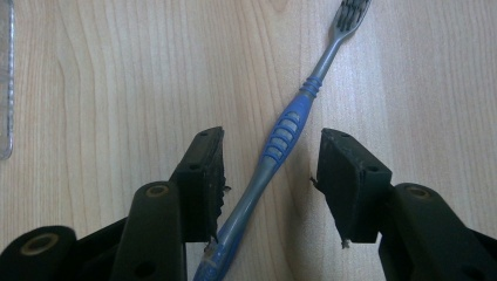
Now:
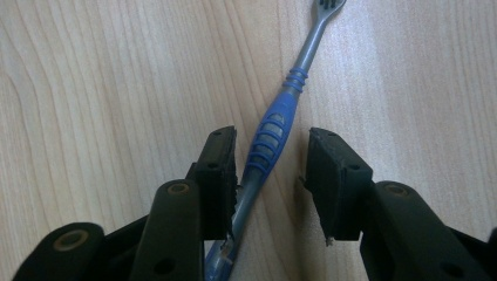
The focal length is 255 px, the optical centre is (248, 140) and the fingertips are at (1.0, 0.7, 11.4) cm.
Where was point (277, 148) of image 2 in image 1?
[291, 142]
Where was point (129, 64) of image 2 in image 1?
[167, 60]
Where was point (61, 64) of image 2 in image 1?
[106, 54]
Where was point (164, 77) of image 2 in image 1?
[196, 74]
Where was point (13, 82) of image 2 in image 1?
[61, 65]
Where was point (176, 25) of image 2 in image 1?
[212, 32]
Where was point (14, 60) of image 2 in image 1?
[65, 47]
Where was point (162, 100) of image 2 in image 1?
[192, 93]
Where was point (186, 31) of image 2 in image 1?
[221, 37]
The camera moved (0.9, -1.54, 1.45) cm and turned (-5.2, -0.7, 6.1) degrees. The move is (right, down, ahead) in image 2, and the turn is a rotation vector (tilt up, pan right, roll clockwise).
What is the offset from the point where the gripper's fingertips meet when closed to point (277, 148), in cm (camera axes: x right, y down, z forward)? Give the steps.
Same point in image 1: (291, 142)
Lens distortion: small
Corrected for the turn = (291, 142) rotated by (5.2, 0.7, -6.1) degrees = (293, 114)
Shift in y = 114 - 148 = -34 px
Pixels from centre = 114 - 140 = -26 px
Depth = (focal length × move down - pixels from centre × move ahead) / shift = (255 × (-1.54) - (-26) × 1.45) / (-34) = (-392.7 - (-37.7)) / (-34) = -355 / (-34) = 10.4 cm
Right of the camera = (x - centre x) × depth / focal length = (277 - 248) × 10.4 / 255 = 1.2 cm
Down from the camera = (y - centre y) × depth / focal length = (148 - 140) × 10.4 / 255 = 0.3 cm
From the fingertips = (right, down, depth) - fingertips = (1.2, 0.3, 10.4) - (1.0, 0.7, 11.4) = (0.2, -0.4, -1.0) cm
Between the fingers? yes
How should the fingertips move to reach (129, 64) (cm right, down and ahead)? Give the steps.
Same point in image 1: (167, 60)
Lens distortion: small
Corrected for the turn = (167, 60) rotated by (5.2, 0.7, -6.1) degrees = (158, 43)
Shift in x = 158 - 129 = 29 px
Pixels from centre = 158 - 248 = -90 px
Depth = (focal length × move right - pixels from centre × move ahead) / shift = (255 × 0.9 - (-90) × 1.45) / 29 = (229.5 - (-130.5)) / 29 = 360 / 29 = 12.4 cm
Right of the camera = (x - centre x) × depth / focal length = (129 - 248) × 12.4 / 255 = -5.8 cm
Down from the camera = (y - centre y) × depth / focal length = (64 - 140) × 12.4 / 255 = -3.7 cm
From the fingertips = (right, down, depth) - fingertips = (-5.8, -3.7, 12.4) - (1.0, 0.7, 11.4) = (-6.8, -4.4, 1.0) cm
Between the fingers? no
